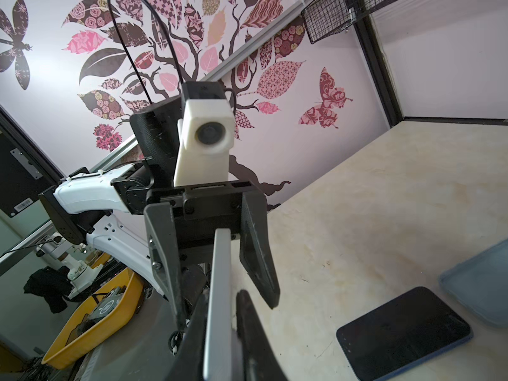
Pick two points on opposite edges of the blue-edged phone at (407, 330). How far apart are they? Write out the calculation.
Physical size ≈ 14.4 cm
Opposite edges: (348, 360), (451, 309)
Apparent size = √((451 - 348)² + (360 - 309)²) = 115 px
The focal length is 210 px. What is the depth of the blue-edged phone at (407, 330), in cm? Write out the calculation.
Distance from the camera = focal length × physical size / apparent size = 210 × 14.4 / 115 = 26.3 cm
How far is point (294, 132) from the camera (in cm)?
73.2
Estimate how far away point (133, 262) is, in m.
0.43
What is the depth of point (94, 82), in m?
0.64
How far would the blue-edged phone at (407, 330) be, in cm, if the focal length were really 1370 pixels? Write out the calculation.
Distance from the camera = focal length × physical size / apparent size = 1370 × 14.4 / 115 = 171.5 cm
